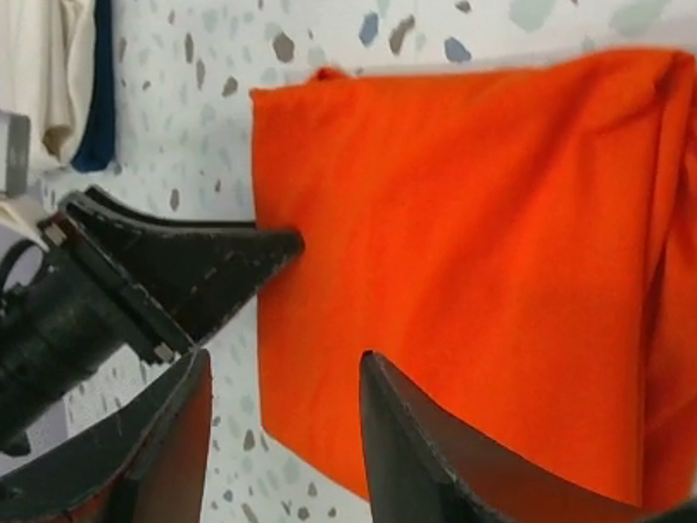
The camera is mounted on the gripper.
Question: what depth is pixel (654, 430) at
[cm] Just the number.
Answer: 22.8

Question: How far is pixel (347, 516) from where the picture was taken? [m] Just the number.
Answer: 0.394

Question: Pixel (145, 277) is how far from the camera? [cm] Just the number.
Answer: 33.2

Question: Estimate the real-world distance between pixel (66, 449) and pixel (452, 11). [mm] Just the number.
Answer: 259

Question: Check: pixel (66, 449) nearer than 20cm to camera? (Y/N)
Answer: Y.

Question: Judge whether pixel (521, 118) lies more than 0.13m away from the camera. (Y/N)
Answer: Y.

